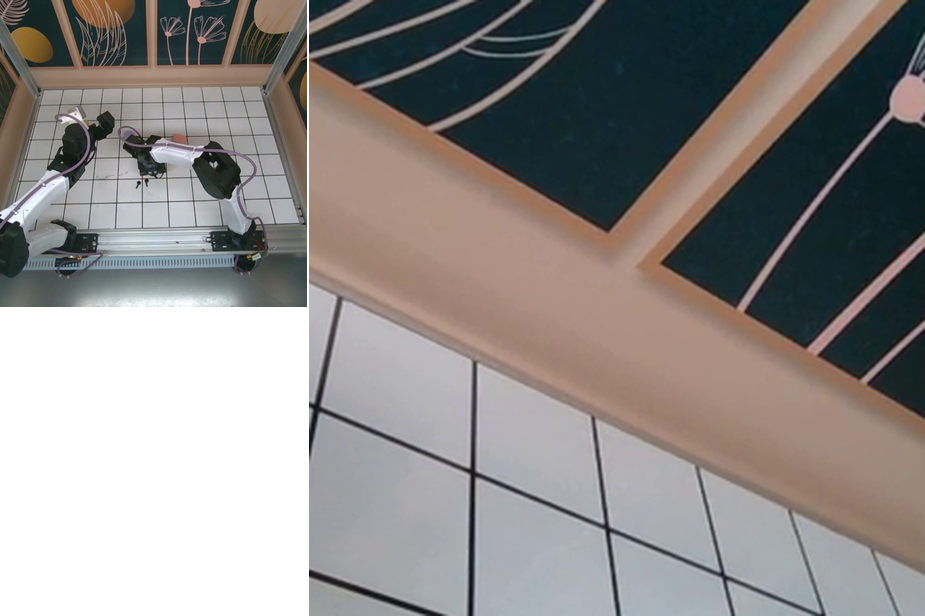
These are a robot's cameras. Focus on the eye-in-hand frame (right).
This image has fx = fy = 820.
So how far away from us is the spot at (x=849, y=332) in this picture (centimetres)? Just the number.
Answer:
61.8
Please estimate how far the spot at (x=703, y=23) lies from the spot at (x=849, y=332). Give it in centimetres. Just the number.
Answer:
25.7
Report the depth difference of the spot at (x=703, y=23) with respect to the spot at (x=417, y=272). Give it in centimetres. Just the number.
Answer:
-7.1
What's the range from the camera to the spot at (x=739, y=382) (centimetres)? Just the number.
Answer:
63.5
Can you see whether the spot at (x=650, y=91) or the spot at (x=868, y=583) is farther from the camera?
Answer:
spot at (x=868, y=583)
